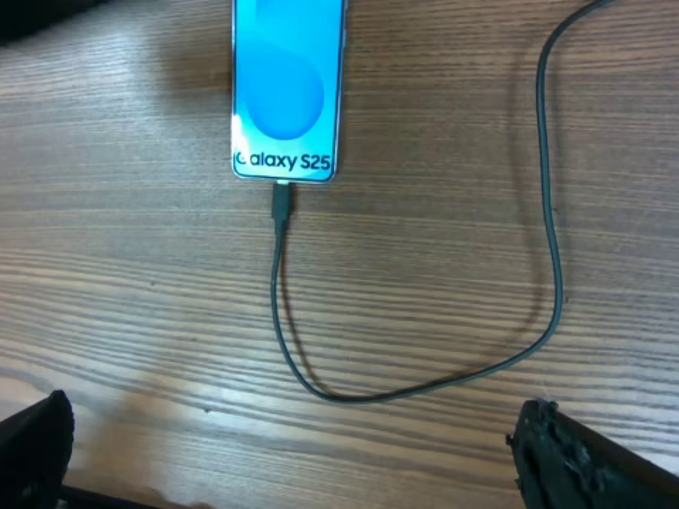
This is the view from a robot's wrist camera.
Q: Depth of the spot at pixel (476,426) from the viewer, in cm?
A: 31.7 cm
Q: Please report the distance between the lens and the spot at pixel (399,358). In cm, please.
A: 31.6 cm
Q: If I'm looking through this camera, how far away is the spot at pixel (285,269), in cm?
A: 31.7 cm
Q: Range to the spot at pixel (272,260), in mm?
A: 318 mm
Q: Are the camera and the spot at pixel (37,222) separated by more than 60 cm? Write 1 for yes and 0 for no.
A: 0
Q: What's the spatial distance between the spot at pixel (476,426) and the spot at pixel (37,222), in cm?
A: 36.7 cm
